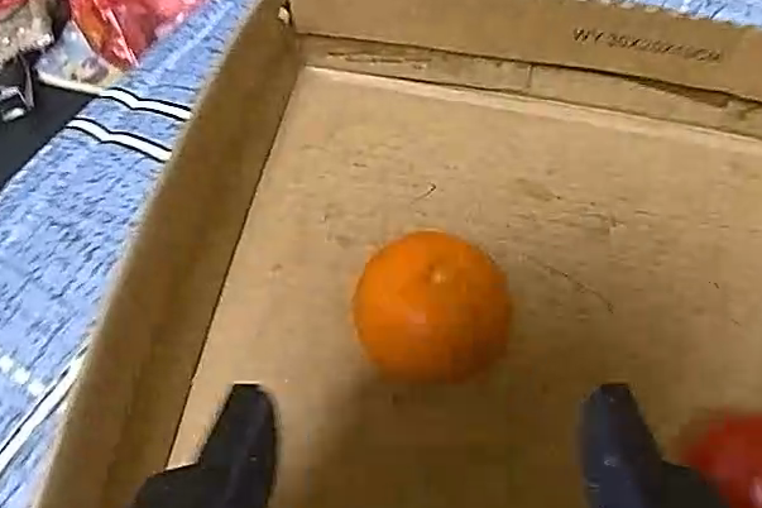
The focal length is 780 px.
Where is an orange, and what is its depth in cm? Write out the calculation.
Pixel: (432, 306)
Opposite edges: (350, 306), (513, 306)
Span in the image = 513 - 350 = 163 px
Real span ≈ 3.4 cm
Distance from the camera = focal length × real span / span in the image = 780 × 3.4 / 163 = 16.3 cm
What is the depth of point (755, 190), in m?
0.209
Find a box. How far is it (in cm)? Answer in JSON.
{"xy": [594, 57], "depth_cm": 20.6}
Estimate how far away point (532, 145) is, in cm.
21.4
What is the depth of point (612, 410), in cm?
10.8
